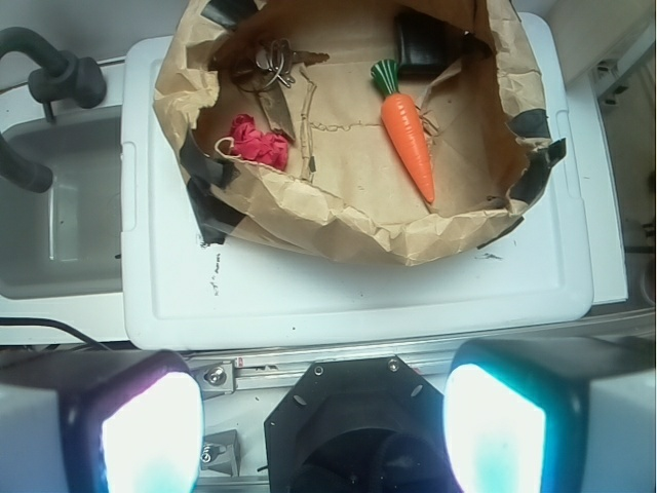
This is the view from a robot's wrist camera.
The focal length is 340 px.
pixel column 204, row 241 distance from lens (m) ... 0.303
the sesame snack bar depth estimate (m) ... Sesame snack bar not found
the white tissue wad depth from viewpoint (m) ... Not found
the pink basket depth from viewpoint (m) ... Not in the image
